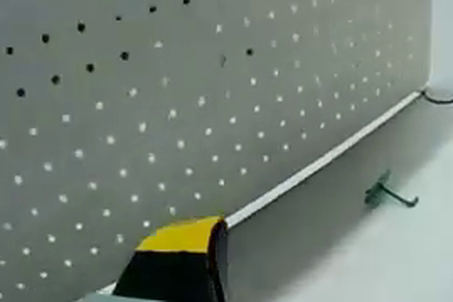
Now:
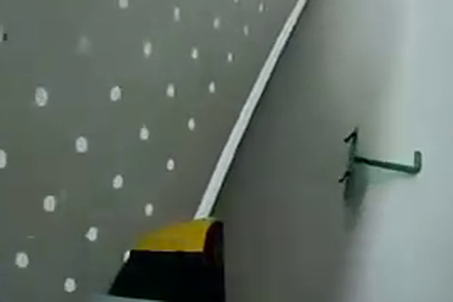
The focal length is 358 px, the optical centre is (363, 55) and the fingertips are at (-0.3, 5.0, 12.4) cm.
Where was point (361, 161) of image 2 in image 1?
[384, 190]
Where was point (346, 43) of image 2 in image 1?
[409, 139]
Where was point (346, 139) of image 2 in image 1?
[380, 175]
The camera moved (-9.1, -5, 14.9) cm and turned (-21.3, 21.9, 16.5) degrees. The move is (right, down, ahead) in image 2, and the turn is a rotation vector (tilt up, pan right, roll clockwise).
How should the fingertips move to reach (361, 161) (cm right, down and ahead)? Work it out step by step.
Match in image 1: (384, 190)
Lens distortion: small
Without the rotation = (384, 190) rotated by (21.3, -21.9, -16.5) degrees = (265, 62)
Shift in y = 62 - 161 = -99 px
Pixels from centre = 62 - 55 = 7 px
Depth = (focal length × move down - pixels from centre × move ahead) / shift = (358 × (-5) - 7 × 14.9) / (-99) = (-1790 - 104.3) / (-99) = -1894.3 / (-99) = 19.1 cm
Right of the camera = (x - centre x) × depth / focal length = (361 - 363) × 19.1 / 358 = -0.1 cm
Down from the camera = (y - centre y) × depth / focal length = (161 - 55) × 19.1 / 358 = 5.7 cm
From the fingertips = (right, down, depth) - fingertips = (-0.1, 5.7, 19.1) - (-0.3, 5.0, 12.4) = (0.2, 0.7, 6.7) cm
Is that point where the fingertips would close? no
